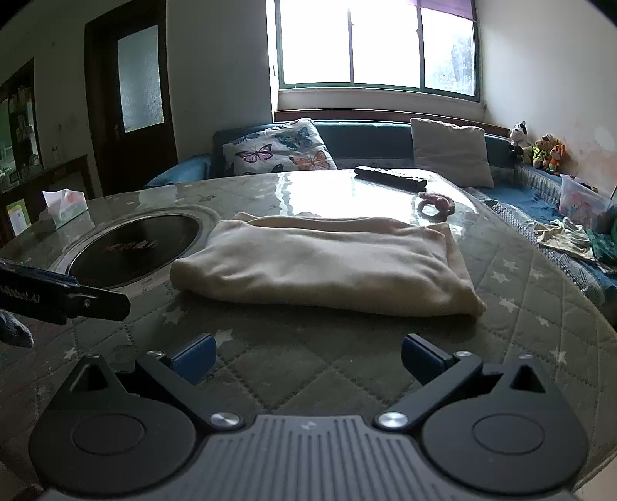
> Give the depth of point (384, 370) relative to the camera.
about 189 mm
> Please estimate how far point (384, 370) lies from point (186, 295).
about 201 mm
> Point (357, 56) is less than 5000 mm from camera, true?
yes
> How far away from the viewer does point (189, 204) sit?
about 532 mm
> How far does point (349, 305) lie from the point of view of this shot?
about 233 mm
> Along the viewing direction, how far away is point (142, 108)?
about 2131 mm
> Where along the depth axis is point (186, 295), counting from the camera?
about 273 mm
